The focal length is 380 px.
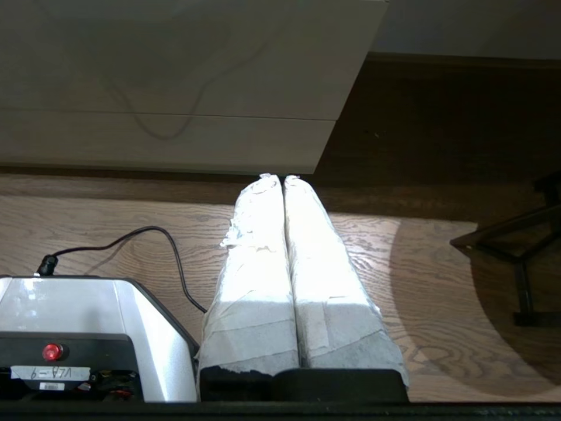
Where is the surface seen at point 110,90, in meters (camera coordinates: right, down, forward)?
(-0.262, -0.184, 0.558)

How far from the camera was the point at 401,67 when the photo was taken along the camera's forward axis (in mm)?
1055

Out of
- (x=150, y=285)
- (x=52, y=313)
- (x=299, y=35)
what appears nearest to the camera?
(x=299, y=35)

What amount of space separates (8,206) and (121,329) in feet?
1.812

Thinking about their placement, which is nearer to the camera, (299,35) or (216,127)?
(299,35)

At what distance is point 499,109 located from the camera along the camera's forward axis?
1043mm

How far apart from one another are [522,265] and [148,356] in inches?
32.39

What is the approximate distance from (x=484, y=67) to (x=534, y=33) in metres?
0.143

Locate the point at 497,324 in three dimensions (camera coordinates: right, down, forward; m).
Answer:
(0.492, 0.262, 0.894)

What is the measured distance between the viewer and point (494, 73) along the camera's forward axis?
106.8 centimetres

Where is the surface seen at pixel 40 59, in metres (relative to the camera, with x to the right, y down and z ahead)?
(-0.334, -0.209, 0.492)

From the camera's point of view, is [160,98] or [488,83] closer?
[160,98]

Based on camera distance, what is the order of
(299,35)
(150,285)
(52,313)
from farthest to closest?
1. (150,285)
2. (52,313)
3. (299,35)

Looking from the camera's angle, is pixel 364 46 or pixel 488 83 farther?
pixel 488 83

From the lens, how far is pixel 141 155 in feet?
2.534

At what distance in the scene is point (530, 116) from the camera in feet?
3.422

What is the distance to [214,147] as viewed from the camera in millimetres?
736

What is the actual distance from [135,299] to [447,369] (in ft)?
2.272

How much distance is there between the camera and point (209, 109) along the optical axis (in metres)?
0.600

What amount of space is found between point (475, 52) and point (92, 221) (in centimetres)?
106.3

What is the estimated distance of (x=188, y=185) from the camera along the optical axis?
93.4cm

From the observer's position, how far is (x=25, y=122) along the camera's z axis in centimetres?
63.4

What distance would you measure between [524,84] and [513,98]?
0.056 metres
